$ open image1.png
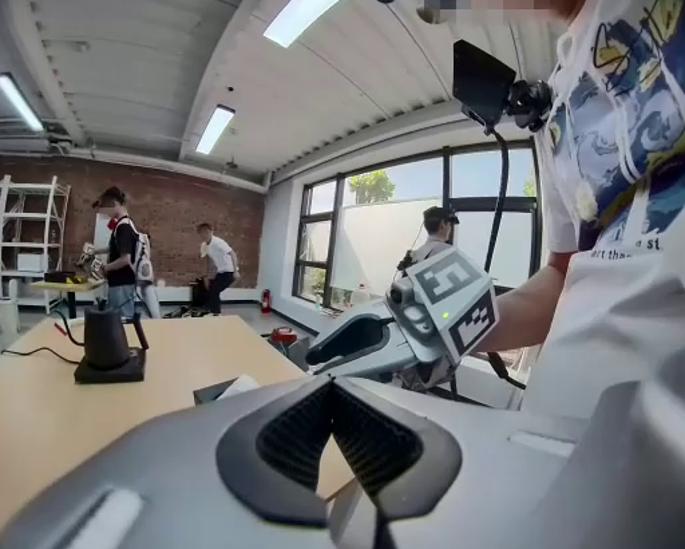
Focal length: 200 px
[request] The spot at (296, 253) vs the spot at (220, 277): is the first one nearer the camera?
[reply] Nope.
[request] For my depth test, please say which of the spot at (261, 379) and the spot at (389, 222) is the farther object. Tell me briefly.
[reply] The spot at (389, 222) is deeper.
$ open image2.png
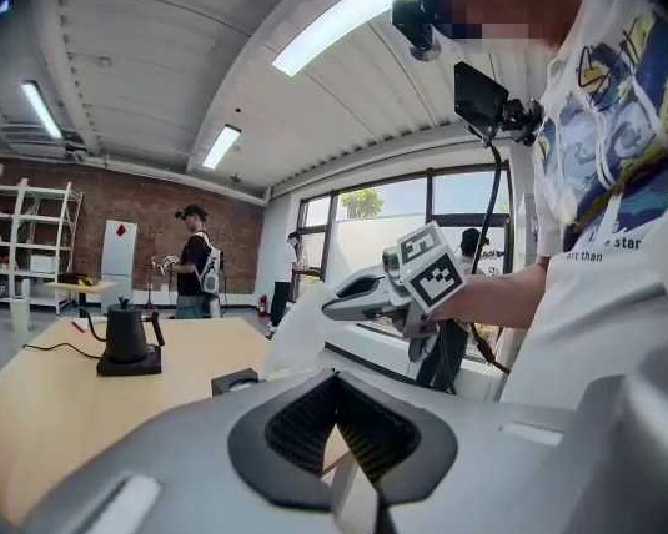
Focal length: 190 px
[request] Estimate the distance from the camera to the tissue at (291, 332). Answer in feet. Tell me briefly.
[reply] Estimated at 0.9 feet.
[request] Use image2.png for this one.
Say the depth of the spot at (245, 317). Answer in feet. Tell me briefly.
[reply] The depth is 11.2 feet.
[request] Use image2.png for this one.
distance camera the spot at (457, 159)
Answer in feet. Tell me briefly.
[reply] Looks like 5.9 feet.
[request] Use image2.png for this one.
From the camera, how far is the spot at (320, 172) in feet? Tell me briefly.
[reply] About 9.7 feet from the camera.
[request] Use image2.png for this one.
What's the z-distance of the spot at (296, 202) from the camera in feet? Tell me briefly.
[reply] That's 12.3 feet.
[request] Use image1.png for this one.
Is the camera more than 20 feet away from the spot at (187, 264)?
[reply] Nope.
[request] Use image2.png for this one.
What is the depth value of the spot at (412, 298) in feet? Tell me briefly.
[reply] 0.7 feet.
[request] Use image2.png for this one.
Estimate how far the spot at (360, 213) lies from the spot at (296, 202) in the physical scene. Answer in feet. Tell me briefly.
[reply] Approximately 5.0 feet.
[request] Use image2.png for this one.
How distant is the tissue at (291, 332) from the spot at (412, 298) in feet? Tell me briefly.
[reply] approx 0.6 feet
